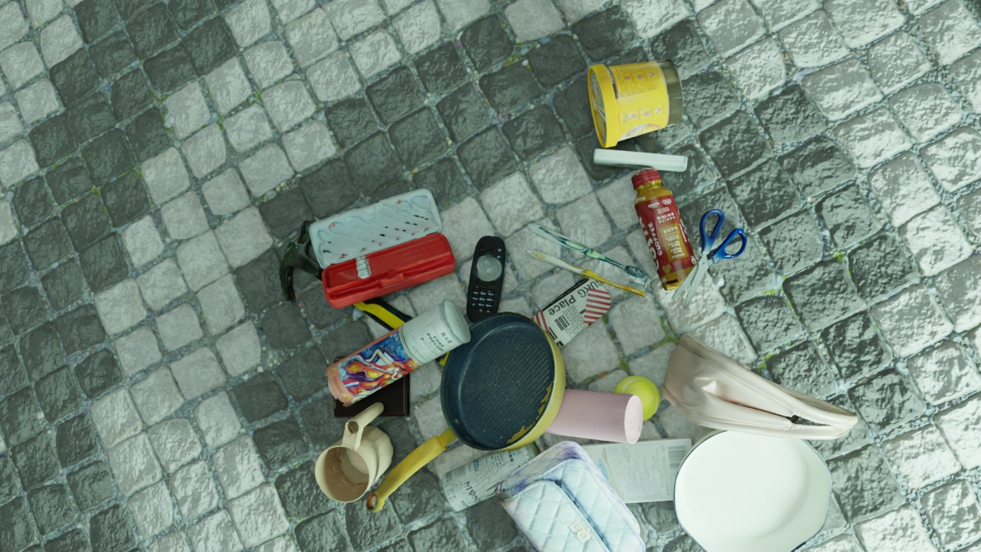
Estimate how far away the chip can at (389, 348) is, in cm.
103.4
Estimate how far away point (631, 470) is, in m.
0.993
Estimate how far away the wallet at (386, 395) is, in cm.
109.4
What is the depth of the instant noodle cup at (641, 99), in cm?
101.7
